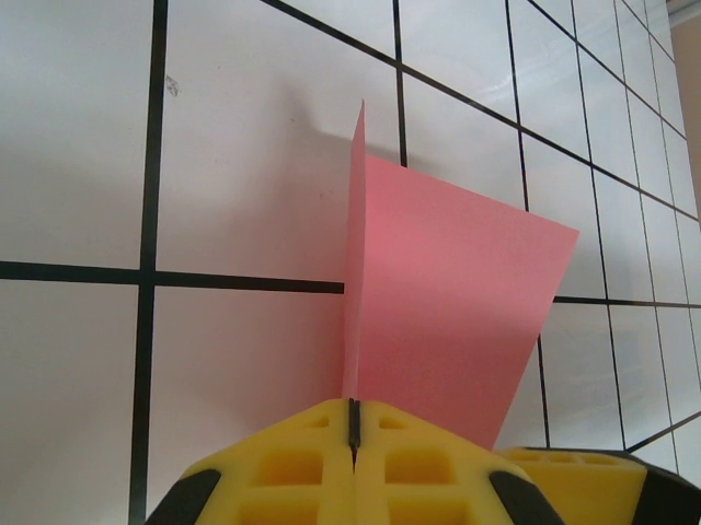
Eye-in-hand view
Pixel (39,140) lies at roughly 10cm from the camera.
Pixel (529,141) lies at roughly 26cm from the camera.
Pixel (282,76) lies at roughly 15cm from the camera.
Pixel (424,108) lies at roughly 20cm from the camera.
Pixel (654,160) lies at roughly 42cm from the camera.
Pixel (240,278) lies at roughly 13cm from the camera.
